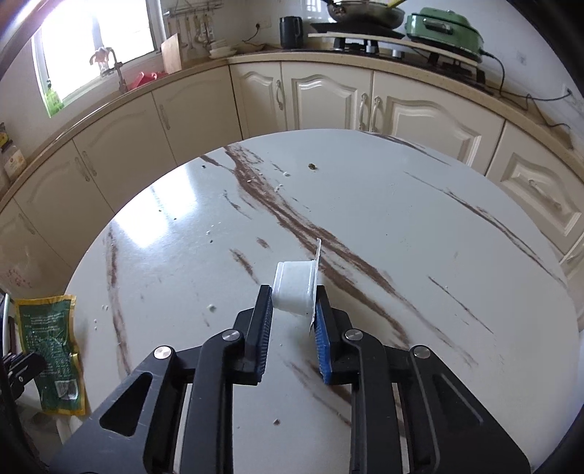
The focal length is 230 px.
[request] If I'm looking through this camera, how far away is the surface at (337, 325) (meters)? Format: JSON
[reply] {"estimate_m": 0.084}
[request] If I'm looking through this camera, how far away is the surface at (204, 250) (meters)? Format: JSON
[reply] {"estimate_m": 0.172}
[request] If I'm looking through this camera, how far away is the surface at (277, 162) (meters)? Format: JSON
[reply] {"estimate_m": 0.248}
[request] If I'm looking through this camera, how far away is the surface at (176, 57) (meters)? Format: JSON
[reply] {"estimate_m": 0.810}
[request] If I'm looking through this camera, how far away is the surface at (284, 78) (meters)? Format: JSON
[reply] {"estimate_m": 0.761}
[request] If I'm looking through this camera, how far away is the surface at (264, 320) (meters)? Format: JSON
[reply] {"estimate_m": 0.089}
